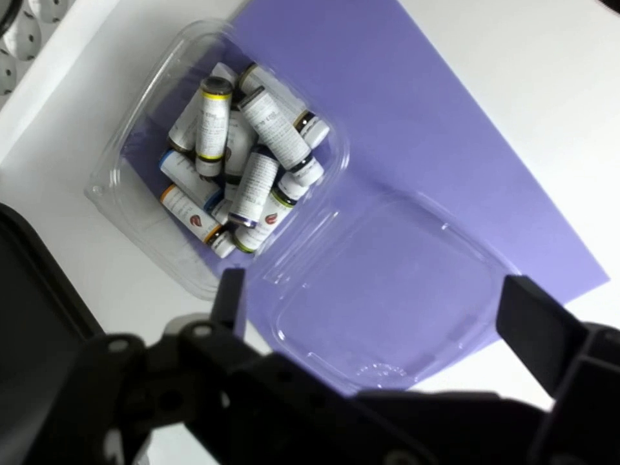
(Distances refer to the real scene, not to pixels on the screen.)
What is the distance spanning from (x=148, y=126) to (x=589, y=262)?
373mm

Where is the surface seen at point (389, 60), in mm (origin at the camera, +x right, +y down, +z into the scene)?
(58, -127, 354)

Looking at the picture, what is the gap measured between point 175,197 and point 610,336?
1.135ft

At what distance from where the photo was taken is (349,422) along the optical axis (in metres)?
0.08

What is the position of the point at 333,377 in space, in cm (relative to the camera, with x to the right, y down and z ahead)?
(2.1, 13.3, 43.5)

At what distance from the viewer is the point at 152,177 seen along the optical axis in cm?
43.2

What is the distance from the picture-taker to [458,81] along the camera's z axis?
0.34m

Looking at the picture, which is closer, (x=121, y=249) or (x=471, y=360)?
(x=471, y=360)

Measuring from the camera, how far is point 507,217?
0.36 m

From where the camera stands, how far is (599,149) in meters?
0.33

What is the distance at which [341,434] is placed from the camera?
0.07m

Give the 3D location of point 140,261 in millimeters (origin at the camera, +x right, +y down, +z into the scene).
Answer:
(-170, 29, 466)

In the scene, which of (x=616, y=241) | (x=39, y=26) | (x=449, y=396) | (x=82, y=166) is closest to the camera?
(x=449, y=396)

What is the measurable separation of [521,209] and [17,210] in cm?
49.0

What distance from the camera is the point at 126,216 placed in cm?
45.4

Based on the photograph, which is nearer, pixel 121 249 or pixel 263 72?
pixel 263 72

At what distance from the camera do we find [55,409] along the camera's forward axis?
3.37 inches

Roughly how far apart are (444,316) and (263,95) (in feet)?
0.74

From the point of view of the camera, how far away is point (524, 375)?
0.39 m

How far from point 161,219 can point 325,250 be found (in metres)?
0.16

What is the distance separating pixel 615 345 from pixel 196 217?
33.6cm

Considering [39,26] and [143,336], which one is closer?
[39,26]

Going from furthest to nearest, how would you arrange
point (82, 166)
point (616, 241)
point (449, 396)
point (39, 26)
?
point (82, 166) > point (39, 26) > point (616, 241) > point (449, 396)
